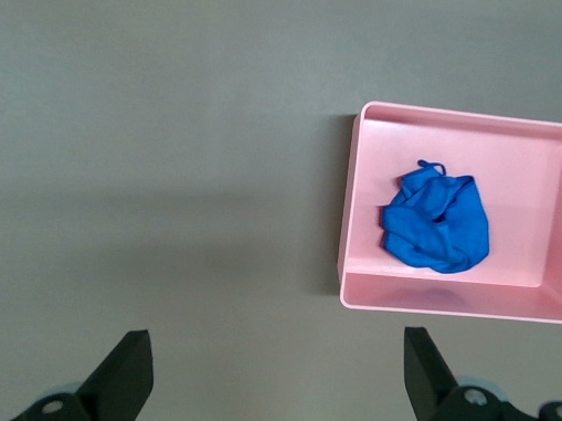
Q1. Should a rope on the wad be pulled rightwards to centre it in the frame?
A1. no

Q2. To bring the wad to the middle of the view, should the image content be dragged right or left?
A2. left

